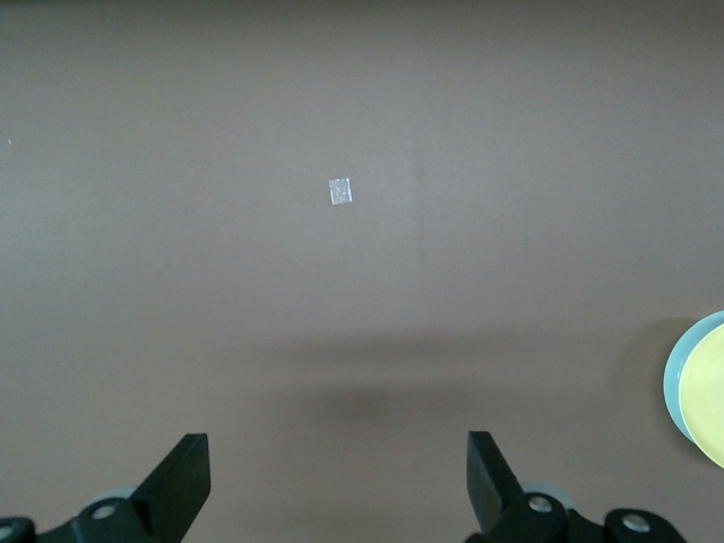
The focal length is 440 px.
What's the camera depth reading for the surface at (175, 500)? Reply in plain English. Its depth is about 12.4 cm.
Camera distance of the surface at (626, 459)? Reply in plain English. Roughly 53.1 cm.
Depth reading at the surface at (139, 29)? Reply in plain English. Approximately 52.2 cm.
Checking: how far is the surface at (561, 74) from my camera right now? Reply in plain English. It's about 49.8 cm away.
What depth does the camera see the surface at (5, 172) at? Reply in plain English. Looks like 54.6 cm.
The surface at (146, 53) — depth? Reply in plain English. 52.4 cm.
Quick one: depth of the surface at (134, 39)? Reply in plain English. Close to 52.3 cm.
